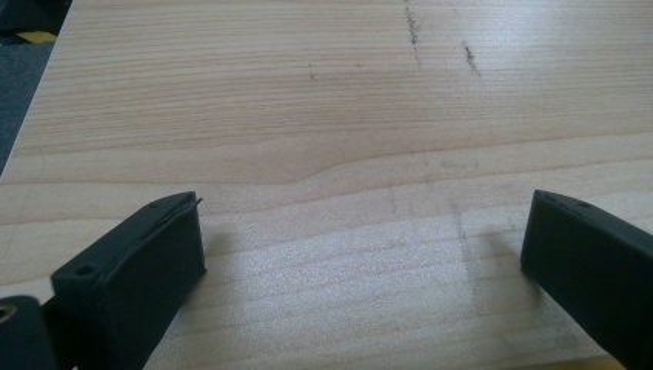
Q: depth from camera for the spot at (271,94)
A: About 129 mm
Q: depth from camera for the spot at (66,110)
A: About 127 mm
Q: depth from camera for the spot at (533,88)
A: About 129 mm
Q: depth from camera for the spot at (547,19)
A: About 146 mm
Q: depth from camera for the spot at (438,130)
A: About 121 mm
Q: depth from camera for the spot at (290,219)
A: About 106 mm
